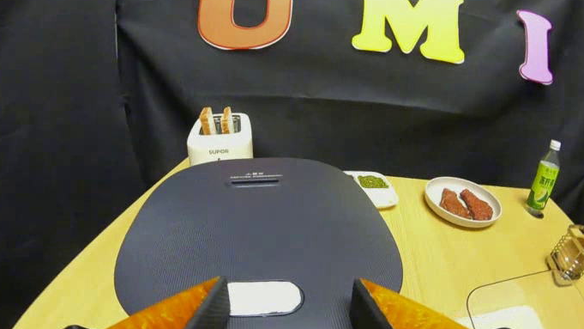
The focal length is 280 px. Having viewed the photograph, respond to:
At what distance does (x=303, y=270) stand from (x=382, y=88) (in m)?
0.658

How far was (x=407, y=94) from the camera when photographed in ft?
2.243

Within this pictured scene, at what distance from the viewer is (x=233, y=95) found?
72.1 centimetres

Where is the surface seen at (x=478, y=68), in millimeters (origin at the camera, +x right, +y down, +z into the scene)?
(541, -331, 622)

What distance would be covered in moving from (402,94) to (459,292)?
0.580 metres

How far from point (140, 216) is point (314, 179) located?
16.2 centimetres

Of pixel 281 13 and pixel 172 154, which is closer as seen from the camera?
pixel 281 13

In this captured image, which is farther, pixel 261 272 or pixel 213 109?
pixel 213 109

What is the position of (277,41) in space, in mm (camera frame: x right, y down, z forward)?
(-41, -373, 665)

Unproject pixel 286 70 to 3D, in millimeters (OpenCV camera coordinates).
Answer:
(-15, -283, 691)

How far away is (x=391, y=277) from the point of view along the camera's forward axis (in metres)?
0.149

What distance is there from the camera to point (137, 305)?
0.121 meters

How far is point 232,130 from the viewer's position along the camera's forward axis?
523 millimetres

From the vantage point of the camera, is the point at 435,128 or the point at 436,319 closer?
the point at 436,319

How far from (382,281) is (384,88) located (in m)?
0.655

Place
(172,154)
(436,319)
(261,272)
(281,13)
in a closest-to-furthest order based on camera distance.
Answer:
(436,319), (261,272), (281,13), (172,154)

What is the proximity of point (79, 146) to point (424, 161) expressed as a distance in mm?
1015

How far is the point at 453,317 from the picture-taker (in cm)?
25.2

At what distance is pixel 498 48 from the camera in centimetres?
58.1

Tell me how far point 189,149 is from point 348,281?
0.388 m

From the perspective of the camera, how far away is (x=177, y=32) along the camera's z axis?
0.656 metres

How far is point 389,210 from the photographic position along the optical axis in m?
0.500

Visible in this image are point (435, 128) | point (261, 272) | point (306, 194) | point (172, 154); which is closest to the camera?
point (261, 272)
